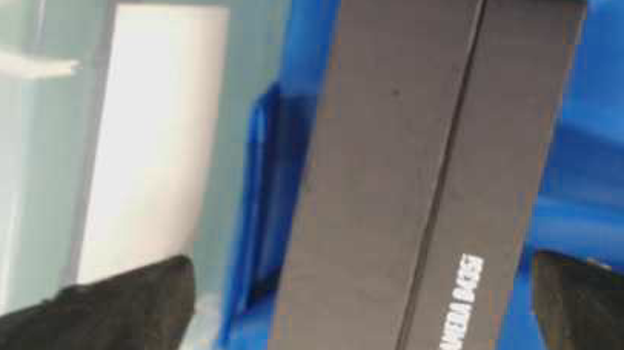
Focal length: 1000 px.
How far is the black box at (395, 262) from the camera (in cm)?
22.2
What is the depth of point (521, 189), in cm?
21.4
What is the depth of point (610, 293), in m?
0.13
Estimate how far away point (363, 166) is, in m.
0.22
